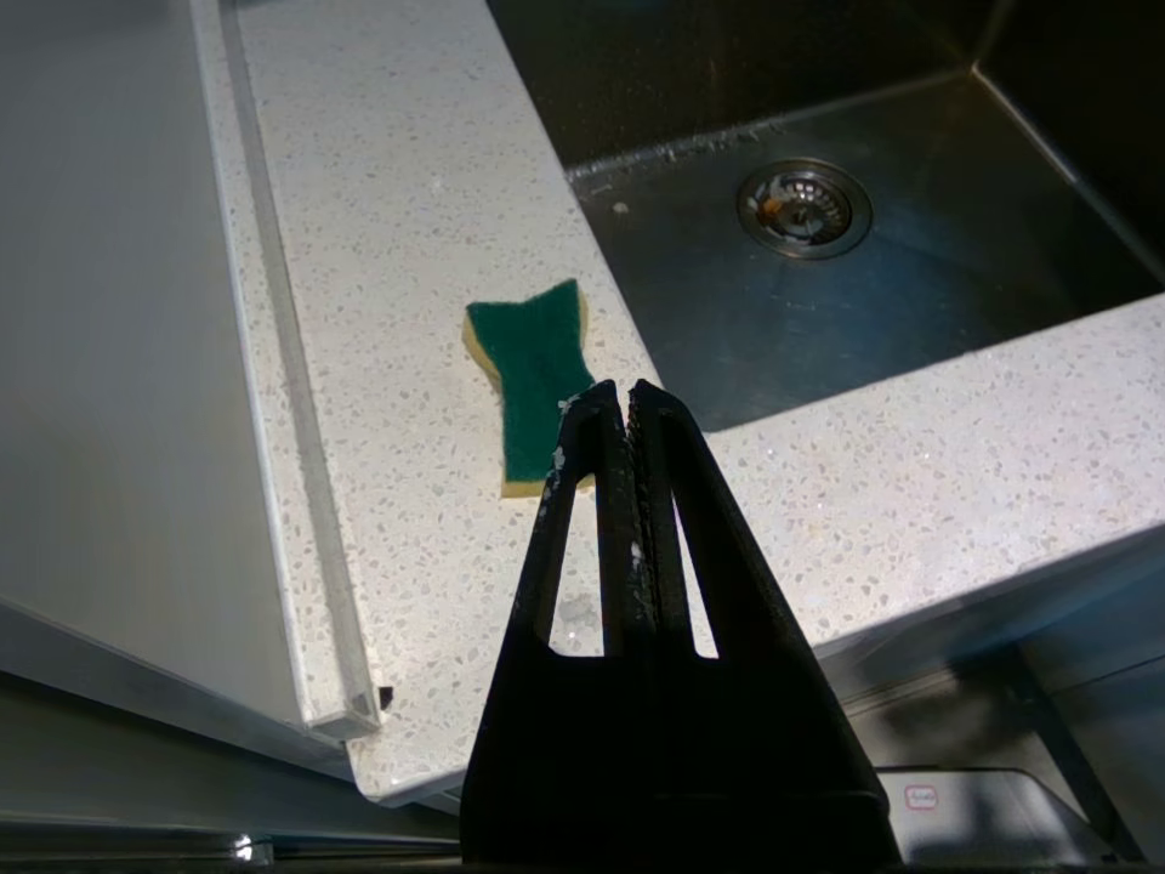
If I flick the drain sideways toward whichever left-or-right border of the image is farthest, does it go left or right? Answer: left
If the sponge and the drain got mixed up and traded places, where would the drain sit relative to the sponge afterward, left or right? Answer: left
